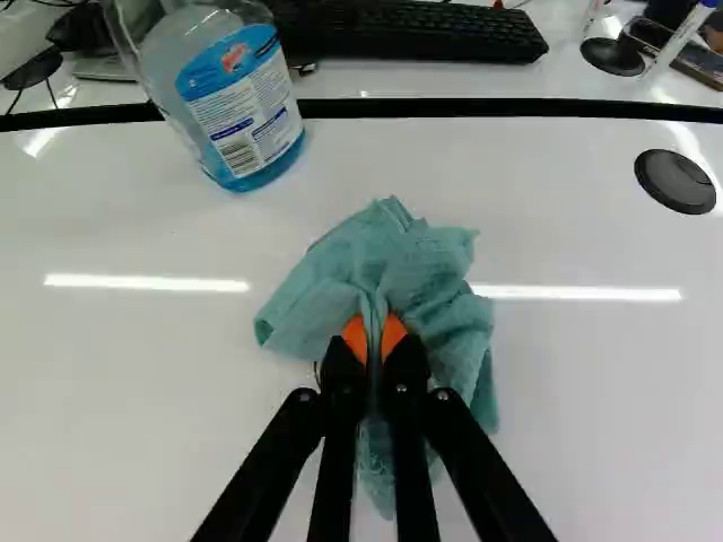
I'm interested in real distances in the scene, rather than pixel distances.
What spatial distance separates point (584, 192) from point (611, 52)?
0.877 feet

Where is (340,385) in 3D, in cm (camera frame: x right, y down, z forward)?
(-1.3, 4.3, 11.2)

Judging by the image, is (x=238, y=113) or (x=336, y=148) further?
(x=336, y=148)

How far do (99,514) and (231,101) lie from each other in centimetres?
30.7

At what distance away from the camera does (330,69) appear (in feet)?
1.130

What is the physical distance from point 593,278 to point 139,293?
0.403 meters

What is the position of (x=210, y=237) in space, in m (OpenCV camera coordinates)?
(-0.152, -0.041, 0.254)

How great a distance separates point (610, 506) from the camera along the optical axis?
0.572 ft

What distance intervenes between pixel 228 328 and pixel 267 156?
0.161m

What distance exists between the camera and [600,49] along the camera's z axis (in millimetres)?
362

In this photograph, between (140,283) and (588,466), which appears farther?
(140,283)

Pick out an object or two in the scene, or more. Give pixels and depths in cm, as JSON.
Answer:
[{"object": "white worktop", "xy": [137, 385], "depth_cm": 20.4}, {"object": "green towel", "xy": [418, 270], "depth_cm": 15.2}]

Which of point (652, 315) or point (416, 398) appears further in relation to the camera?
point (652, 315)

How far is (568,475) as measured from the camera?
0.182 m

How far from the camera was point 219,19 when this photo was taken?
0.564 ft

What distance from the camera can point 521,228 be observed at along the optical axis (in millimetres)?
258

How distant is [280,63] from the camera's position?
0.222 meters

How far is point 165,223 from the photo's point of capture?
0.261 metres
